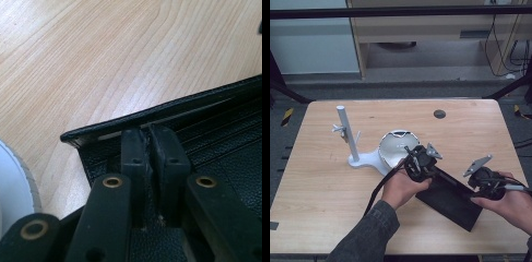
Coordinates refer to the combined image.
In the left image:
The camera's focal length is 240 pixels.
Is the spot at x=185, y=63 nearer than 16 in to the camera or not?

yes

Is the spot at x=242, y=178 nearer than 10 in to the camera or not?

yes

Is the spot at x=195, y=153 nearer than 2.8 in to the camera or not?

no

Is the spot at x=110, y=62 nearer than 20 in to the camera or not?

yes

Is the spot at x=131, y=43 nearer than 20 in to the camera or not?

yes

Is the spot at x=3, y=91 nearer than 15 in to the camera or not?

yes

